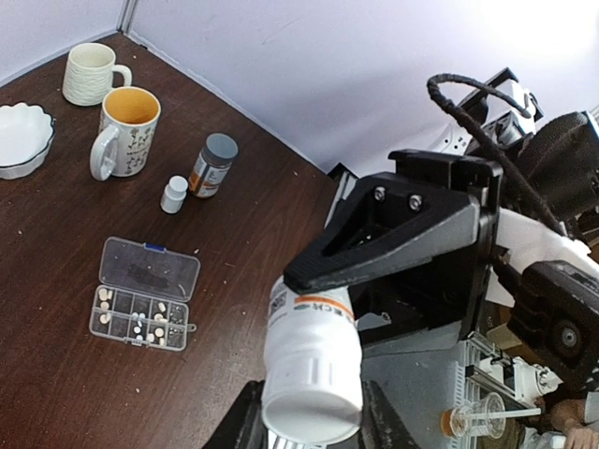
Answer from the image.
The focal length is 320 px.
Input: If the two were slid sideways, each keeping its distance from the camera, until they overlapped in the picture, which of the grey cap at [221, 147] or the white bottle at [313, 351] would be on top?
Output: the white bottle
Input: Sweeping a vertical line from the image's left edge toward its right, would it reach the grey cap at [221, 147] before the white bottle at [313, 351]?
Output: yes
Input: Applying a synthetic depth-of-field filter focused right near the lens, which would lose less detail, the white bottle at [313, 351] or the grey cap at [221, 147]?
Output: the white bottle
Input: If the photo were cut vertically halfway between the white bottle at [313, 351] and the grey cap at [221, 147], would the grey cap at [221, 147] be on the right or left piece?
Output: left
